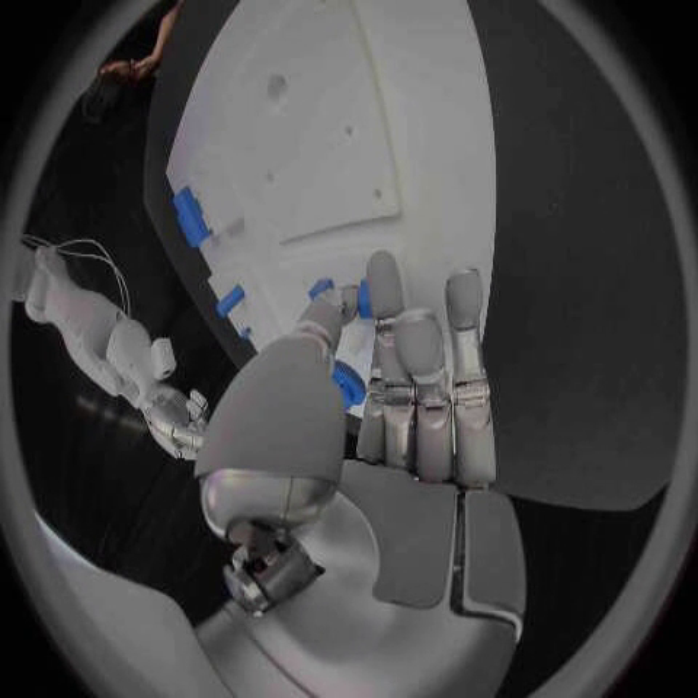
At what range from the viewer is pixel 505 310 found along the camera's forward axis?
10.3 cm

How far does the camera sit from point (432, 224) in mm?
95

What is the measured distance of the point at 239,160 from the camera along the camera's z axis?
0.12 m

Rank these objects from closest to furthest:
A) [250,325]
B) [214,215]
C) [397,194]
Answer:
[397,194], [214,215], [250,325]

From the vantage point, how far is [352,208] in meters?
0.10

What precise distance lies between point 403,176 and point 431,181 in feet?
0.05

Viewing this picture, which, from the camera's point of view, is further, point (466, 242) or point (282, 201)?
point (282, 201)

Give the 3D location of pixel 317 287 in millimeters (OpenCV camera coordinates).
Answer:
(-25, -37, 140)

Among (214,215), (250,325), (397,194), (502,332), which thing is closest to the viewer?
(397,194)

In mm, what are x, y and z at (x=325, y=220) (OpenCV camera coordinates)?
(-18, -67, 117)

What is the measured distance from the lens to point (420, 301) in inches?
5.00

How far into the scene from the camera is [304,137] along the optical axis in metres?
0.09

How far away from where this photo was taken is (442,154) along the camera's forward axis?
71 millimetres

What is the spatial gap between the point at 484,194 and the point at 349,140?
71 millimetres

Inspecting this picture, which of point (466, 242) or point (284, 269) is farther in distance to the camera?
point (284, 269)

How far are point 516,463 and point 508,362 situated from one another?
0.16 m

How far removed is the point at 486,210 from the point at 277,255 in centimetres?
16.8

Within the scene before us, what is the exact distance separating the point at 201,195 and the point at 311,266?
0.16 m

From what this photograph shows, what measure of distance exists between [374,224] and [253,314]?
0.694ft

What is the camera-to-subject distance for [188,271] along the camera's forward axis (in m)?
0.39

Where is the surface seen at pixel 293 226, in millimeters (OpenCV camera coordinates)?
(-44, -74, 132)

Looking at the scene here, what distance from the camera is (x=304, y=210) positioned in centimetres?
11.9

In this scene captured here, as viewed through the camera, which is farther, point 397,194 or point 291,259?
point 291,259
